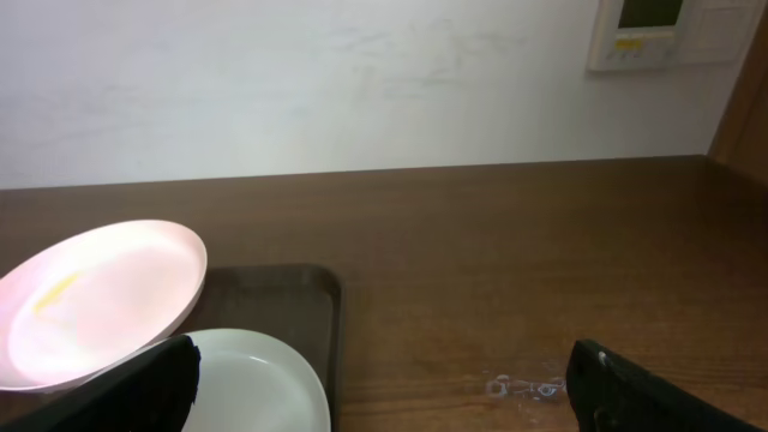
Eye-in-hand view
Would a 0.1m advance of the TCP along its approach vector fall short of the back plate at pixel (97, 299)? True or false?
Answer:
True
Must the end effector translate rightward to align with the back plate at pixel (97, 299)? True or false?
Answer:
False
